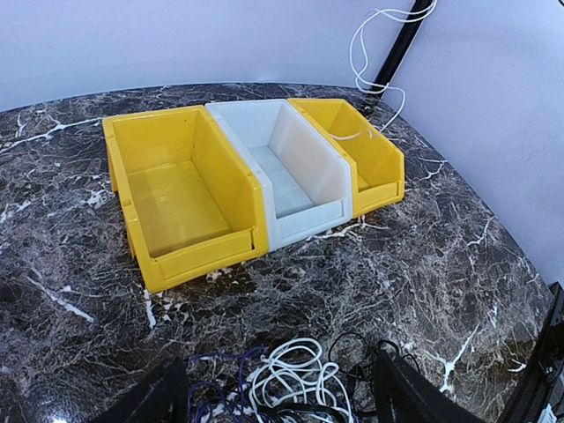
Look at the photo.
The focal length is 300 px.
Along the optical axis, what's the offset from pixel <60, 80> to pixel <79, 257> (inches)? -5.6
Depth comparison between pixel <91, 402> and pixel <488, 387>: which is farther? pixel <488, 387>
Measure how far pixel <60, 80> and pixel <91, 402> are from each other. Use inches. 19.1
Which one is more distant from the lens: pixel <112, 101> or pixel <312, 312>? pixel <112, 101>
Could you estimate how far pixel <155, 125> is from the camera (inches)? 12.0
